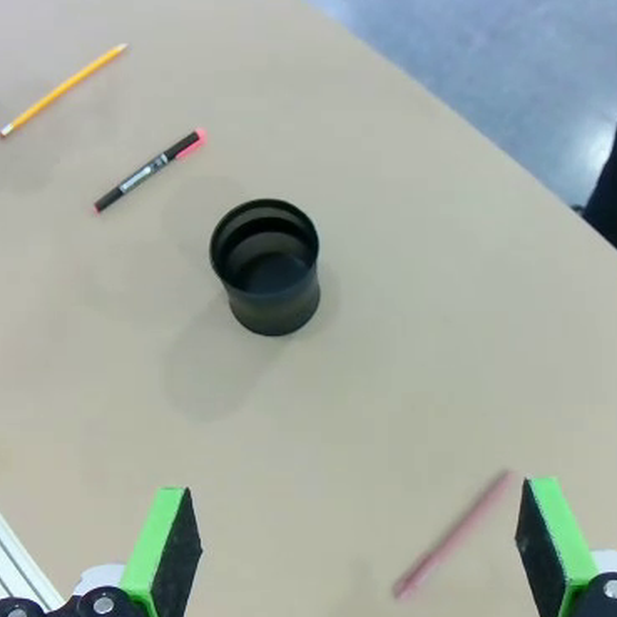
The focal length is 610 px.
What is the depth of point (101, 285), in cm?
54.0
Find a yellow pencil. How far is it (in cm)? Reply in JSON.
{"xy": [97, 64], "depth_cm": 62.2}
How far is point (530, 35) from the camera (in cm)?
190.1
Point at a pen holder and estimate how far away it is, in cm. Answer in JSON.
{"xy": [265, 243], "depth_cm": 51.3}
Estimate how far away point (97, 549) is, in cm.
46.4
